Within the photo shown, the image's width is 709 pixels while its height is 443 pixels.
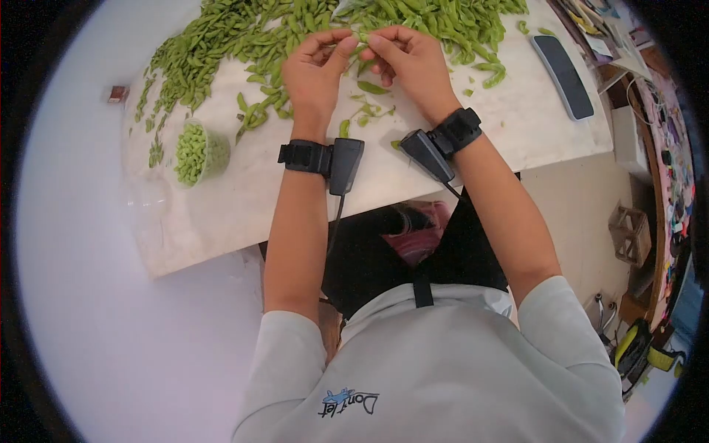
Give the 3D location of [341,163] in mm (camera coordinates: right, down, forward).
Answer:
(-26, -79, 254)

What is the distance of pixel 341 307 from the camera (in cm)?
51.0

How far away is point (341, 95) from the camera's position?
269 millimetres

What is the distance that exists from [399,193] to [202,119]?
0.384 metres

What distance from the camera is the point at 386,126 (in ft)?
0.887

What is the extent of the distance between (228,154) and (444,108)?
0.327m

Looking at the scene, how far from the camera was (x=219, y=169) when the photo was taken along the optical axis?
29.9 centimetres

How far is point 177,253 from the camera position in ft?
1.300

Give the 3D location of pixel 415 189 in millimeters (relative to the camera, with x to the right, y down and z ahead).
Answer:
(67, -56, 287)

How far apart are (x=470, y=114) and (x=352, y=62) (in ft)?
0.584

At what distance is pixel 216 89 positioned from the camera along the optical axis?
11.36 inches

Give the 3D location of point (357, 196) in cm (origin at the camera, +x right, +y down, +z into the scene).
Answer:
(-0.8, -4.7, 29.8)

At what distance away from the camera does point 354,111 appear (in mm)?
269

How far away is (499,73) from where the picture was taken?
0.219 m

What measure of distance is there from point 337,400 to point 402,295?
0.804 ft

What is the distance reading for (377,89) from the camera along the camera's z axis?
10.03 inches

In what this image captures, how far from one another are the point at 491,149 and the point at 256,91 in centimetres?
34.4

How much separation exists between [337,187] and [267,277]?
0.145m
